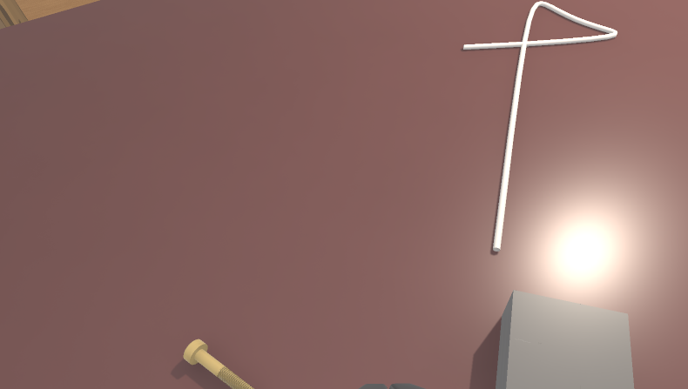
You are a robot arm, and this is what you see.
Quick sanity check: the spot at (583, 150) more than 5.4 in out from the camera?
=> Yes.
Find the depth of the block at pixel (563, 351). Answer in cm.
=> Roughly 20.1 cm.
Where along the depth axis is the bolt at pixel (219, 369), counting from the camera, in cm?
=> Roughly 22.7 cm.
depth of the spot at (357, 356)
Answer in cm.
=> Roughly 23.5 cm.
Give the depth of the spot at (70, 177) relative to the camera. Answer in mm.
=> Roughly 325 mm.
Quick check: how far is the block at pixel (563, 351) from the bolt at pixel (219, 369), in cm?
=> Roughly 15.6 cm.
